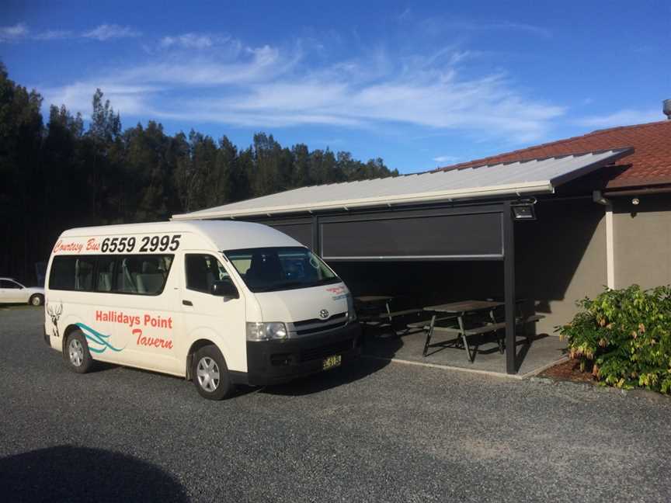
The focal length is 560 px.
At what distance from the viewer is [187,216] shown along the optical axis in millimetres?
13406

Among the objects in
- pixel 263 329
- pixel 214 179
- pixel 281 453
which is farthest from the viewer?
pixel 214 179

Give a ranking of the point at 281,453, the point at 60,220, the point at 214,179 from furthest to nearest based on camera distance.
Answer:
the point at 214,179 → the point at 60,220 → the point at 281,453

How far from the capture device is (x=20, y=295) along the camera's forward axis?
75.7 feet

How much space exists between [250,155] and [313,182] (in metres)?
6.85

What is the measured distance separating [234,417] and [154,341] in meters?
1.94

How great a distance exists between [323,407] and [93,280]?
14.4ft

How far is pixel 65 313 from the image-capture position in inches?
353

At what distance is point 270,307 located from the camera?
657 cm

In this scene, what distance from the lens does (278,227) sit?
37.8 ft

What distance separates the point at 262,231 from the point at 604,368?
488 cm

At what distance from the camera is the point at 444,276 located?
495 inches

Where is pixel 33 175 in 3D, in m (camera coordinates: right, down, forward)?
(-15.70, -3.93, 29.08)

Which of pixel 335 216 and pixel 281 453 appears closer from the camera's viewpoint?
pixel 281 453

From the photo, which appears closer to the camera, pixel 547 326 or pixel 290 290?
pixel 290 290

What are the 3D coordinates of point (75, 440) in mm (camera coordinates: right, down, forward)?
(-2631, 1915, 5676)

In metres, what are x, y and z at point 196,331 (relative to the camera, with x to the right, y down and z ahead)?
(-1.74, 1.01, 7.04)

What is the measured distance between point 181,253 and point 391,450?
154 inches

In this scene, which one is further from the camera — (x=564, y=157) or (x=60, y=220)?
(x=60, y=220)

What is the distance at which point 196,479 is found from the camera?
4625 mm

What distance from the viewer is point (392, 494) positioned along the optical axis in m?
4.24

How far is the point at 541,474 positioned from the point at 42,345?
35.6 ft

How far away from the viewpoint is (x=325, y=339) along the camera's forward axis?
6887 mm
